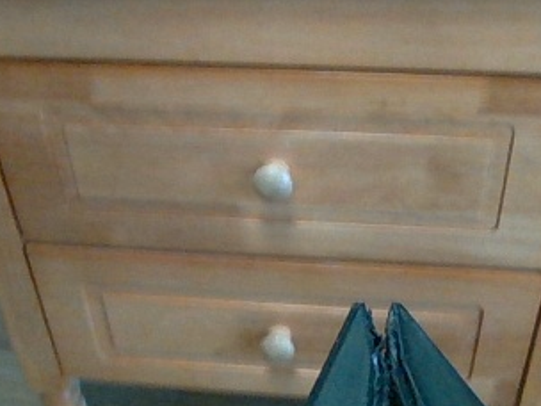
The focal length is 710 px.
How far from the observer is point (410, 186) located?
1.455 feet

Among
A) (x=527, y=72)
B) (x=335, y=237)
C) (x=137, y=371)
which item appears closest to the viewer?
(x=527, y=72)

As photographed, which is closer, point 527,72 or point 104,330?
point 527,72

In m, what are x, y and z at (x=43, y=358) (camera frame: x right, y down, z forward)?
(-0.186, 0.128, 0.599)

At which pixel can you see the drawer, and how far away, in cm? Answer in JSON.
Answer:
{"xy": [125, 173], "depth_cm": 46.9}

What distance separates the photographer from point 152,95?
430mm

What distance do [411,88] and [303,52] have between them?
6.6 cm

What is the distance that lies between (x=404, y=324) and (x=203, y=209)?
39.0 centimetres

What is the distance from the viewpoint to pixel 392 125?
419 millimetres

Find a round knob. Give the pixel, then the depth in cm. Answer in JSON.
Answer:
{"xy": [274, 182], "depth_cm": 44.3}

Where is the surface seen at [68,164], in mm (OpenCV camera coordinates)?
(-132, -26, 471)

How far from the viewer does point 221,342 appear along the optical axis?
55.6 cm

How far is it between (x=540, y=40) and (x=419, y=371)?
1.094ft

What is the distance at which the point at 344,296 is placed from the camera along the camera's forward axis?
50.9 cm

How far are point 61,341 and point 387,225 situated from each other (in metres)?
0.29

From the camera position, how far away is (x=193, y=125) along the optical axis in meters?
0.44

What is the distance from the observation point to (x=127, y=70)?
0.42 m

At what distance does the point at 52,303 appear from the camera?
55.7 centimetres

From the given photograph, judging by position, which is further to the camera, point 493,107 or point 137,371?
point 137,371
